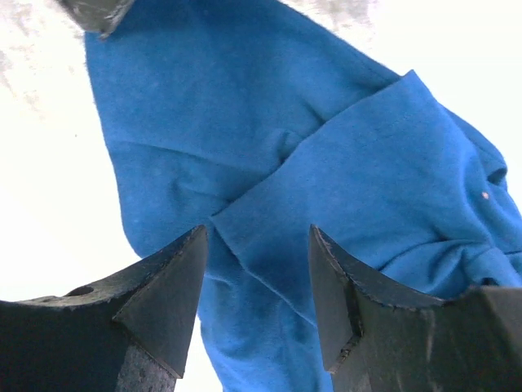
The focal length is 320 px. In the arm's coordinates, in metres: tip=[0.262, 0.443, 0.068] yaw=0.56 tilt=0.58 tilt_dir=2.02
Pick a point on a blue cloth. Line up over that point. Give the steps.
Blue cloth: at (250, 126)
Spot straight below the gripper: (255, 223)
Gap right in the image ≈ -0.002 m
Gap up in the image ≈ 0.046 m
Image right, in the arm's axes = (cos(yaw), sin(yaw)) = (cos(0.56), sin(0.56)) = (0.847, 0.531)
Image up, in the arm's axes = (-sin(yaw), cos(yaw)) = (-0.531, 0.847)
Move = gap right × image right + gap up × image up = -0.002 × (0.847, 0.531) + 0.046 × (-0.531, 0.847) = (-0.026, 0.038) m
Goal = tip + move = (0.262, 0.443) + (-0.026, 0.038) = (0.236, 0.481) m
Length of the move = √((-0.026)² + 0.038²) = 0.046 m
Lined up before the move (within 0.02 m)? 0.046 ≥ 0.02, so no
